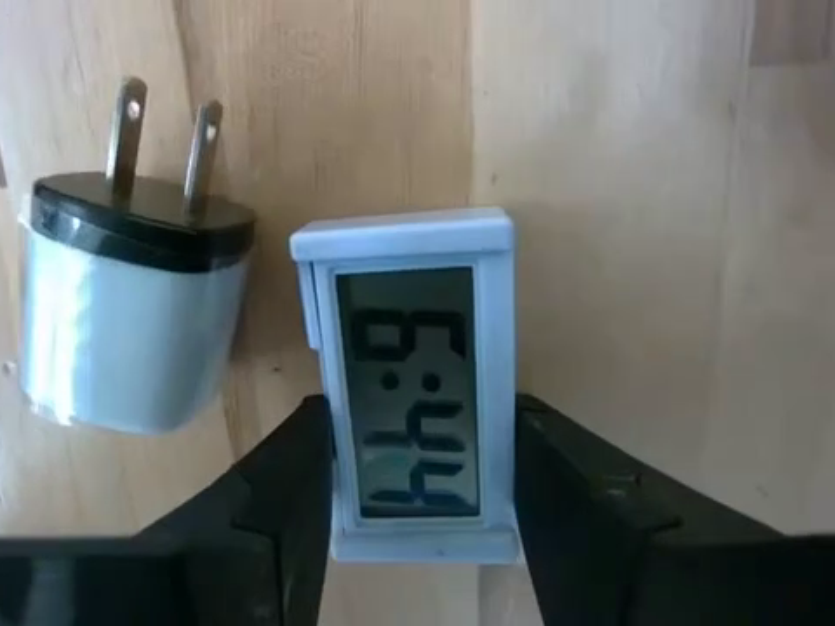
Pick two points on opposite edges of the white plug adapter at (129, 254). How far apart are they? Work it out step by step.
Actual size ≈ 3.2 cm
Opposite edges: (24, 242), (248, 268)
Size in the image = √((248 − 24)² + (268 − 242)²) = 226 px
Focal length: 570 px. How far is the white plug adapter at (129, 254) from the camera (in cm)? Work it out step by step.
Distance = focal length × actual size ÷ size in the image = 570 × 3.2 ÷ 226 = 8.1 cm
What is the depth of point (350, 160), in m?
0.10
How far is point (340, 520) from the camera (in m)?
0.10
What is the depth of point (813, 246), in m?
0.09
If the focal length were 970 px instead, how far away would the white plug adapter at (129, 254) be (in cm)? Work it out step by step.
Distance = focal length × actual size ÷ size in the image = 970 × 3.2 ÷ 226 = 13.7 cm
